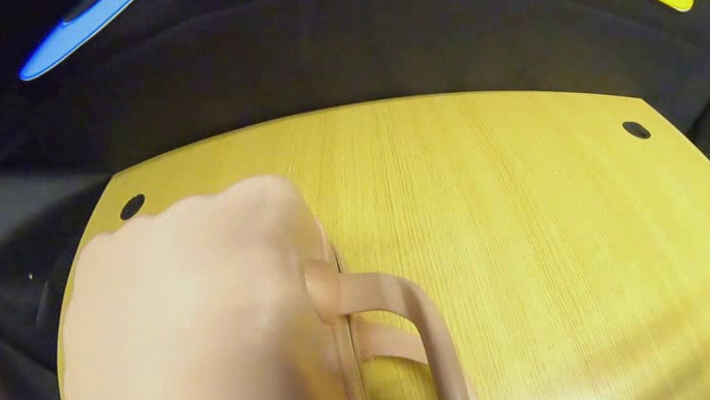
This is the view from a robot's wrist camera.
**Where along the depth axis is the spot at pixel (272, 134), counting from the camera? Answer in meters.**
0.464 meters from the camera.

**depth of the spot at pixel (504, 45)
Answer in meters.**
The depth is 0.342 meters.

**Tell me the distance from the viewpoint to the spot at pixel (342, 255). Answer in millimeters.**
Approximately 305 millimeters.

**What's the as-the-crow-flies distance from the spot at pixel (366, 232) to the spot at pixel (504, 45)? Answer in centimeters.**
It comes to 30.4 centimeters.

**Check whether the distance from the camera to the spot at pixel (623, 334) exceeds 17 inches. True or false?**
false

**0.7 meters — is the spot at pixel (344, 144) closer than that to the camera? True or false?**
true

